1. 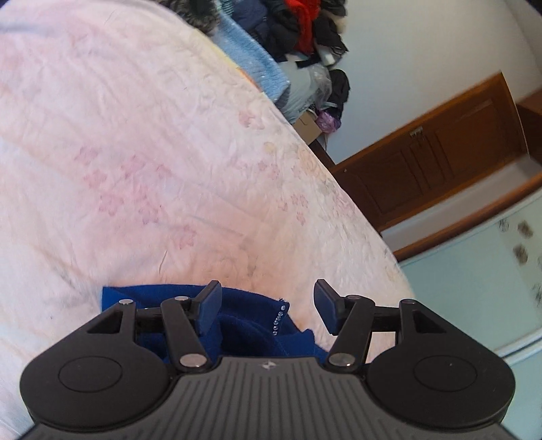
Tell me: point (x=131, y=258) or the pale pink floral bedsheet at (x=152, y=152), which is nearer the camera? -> Point (x=131, y=258).
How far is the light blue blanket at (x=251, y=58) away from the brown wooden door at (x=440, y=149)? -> Around 204.0 centimeters.
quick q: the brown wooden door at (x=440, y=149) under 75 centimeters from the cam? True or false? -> False.
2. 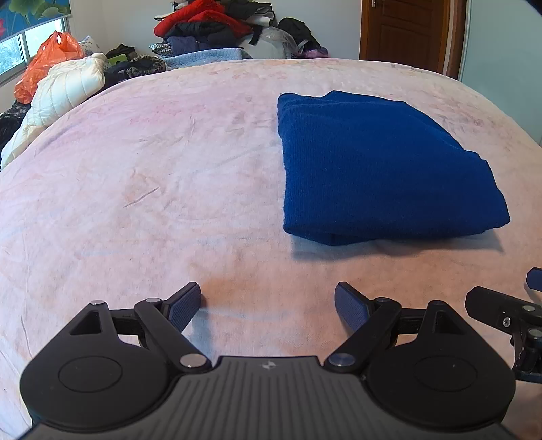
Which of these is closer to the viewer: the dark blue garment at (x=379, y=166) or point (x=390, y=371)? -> Point (x=390, y=371).
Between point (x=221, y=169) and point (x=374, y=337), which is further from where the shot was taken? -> Point (x=221, y=169).
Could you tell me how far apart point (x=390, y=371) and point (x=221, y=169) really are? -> Around 23.5 centimeters.
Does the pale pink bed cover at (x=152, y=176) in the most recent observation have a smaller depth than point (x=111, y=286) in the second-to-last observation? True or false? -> False.
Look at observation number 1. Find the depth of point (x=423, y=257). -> Around 127.0 centimeters.
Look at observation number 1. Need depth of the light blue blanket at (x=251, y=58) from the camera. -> Around 61.7 centimeters.
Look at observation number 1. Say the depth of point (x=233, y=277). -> Around 24.9 centimeters.
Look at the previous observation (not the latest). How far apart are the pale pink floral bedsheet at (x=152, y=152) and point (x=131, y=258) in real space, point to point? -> Around 11.1 centimeters.
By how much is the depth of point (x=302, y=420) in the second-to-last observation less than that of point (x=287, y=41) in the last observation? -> 149.1 centimeters.
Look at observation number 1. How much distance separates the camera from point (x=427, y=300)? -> Around 105.4 centimeters.
